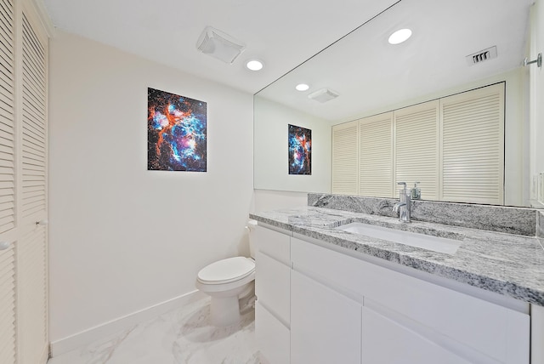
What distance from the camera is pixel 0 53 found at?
85 centimetres

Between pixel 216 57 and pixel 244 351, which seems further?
pixel 216 57

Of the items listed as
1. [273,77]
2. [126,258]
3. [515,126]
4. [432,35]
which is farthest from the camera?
[273,77]

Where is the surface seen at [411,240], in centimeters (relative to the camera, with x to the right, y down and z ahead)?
(70, 29, 102)

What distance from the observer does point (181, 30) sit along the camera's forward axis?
4.63ft

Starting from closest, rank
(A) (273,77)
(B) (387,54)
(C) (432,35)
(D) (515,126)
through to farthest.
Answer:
(D) (515,126), (C) (432,35), (B) (387,54), (A) (273,77)

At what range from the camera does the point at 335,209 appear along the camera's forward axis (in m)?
1.57

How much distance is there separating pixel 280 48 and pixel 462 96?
125 cm

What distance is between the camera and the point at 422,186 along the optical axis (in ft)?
3.80

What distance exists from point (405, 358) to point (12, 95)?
1.92 metres

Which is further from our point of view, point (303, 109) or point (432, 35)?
point (303, 109)

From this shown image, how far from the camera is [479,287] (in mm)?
513

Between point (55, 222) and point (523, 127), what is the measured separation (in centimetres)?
266

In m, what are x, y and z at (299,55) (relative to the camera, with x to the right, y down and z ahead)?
(0.23, -1.07, 1.72)

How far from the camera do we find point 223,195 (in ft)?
7.14

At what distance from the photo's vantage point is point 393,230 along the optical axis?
108 centimetres

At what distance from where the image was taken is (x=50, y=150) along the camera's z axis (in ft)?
4.45

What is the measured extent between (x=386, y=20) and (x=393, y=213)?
1239mm

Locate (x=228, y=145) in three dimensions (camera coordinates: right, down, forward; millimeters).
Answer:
(-477, -393, 2207)

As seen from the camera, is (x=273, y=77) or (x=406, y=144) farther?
(x=273, y=77)

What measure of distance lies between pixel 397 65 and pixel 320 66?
624 millimetres

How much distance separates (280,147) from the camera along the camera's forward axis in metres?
2.17

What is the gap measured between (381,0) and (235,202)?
199 cm
